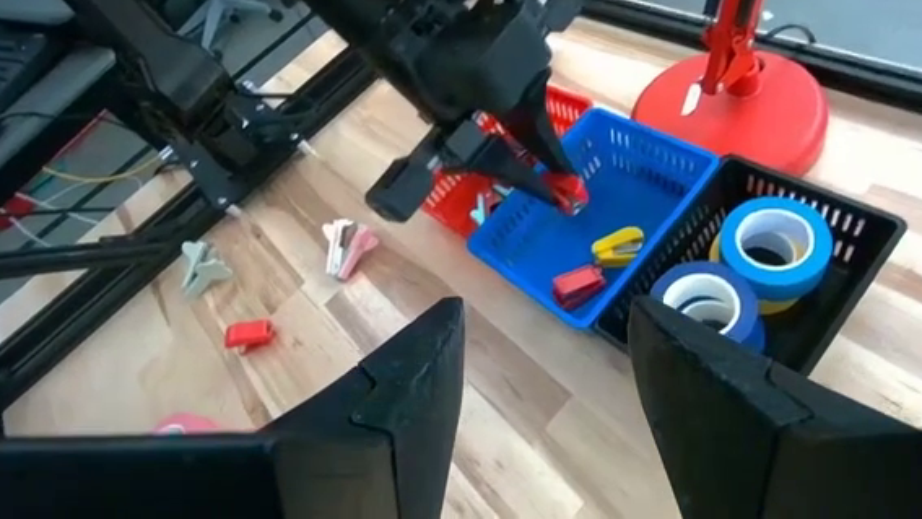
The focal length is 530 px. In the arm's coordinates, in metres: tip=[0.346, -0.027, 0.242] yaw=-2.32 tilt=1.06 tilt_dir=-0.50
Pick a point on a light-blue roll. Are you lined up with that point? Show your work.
Light-blue roll: at (769, 251)
Spot straight below the gripper: (701, 507)
Error right in the image ≈ 0.076 m
Error up in the image ≈ 0.139 m
Image right, in the arm's axes = (cos(yaw), sin(yaw)) = (cos(-2.32), sin(-2.32)) = (-0.681, -0.732)
Image up, in the arm's axes = (-sin(yaw), cos(yaw)) = (0.732, -0.681)
Move = error right × image right + error up × image up = 0.076 × (-0.681, -0.732) + 0.139 × (0.732, -0.681) = (0.050, -0.150) m
Goal = tip + move = (0.346, -0.027) + (0.050, -0.150) = (0.396, -0.177) m
Distance to move = √(0.050² + (-0.150)²) = 0.158 m
Lined up (within 0.02 m)? 0.158 ≥ 0.02, so no
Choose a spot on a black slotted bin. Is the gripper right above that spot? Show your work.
Black slotted bin: at (843, 235)
Spot straight below the gripper: (701, 507)
Error right in the image ≈ 0.119 m
Error up in the image ≈ 0.141 m
Image right, in the arm's axes = (cos(yaw), sin(yaw)) = (cos(-2.32), sin(-2.32)) = (-0.681, -0.732)
Image up, in the arm's axes = (-sin(yaw), cos(yaw)) = (0.732, -0.681)
Move = error right × image right + error up × image up = 0.119 × (-0.681, -0.732) + 0.141 × (0.732, -0.681) = (0.022, -0.183) m
Goal = tip + move = (0.346, -0.027) + (0.022, -0.183) = (0.368, -0.210) m
Distance to move = √(0.022² + (-0.183)²) = 0.184 m
Lined up (within 0.02 m)? 0.184 ≥ 0.02, so no
